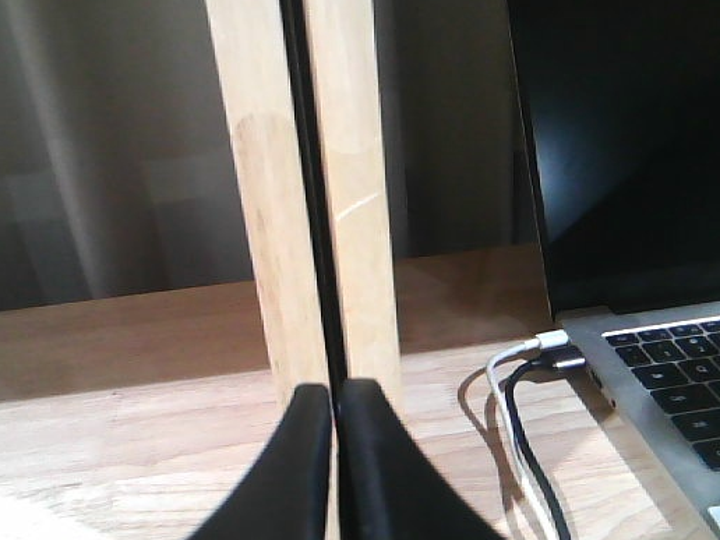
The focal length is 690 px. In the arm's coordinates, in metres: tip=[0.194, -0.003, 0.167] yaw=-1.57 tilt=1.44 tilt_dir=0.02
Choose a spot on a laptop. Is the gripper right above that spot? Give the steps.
Laptop: pixel (656, 59)
Spot straight below the gripper: below the image
Error right in the image ≈ 0.196 m
Error up in the image ≈ 0.335 m
Image right, in the arm's axes = (cos(yaw), sin(yaw)) = (cos(-1.57), sin(-1.57)) = (0.001, -1.000)
Image up, in the arm's axes = (-sin(yaw), cos(yaw)) = (1.000, 0.001)
Move = error right × image right + error up × image up = 0.196 × (0.001, -1.000) + 0.335 × (1.000, 0.001) = (0.335, -0.196) m
Goal = tip + move = (0.194, -0.003) + (0.335, -0.196) = (0.529, -0.199) m
Length of the move = √(0.335² + (-0.196)²) = 0.388 m
Lined up (within 0.02 m)? 0.388 ≥ 0.02, so no
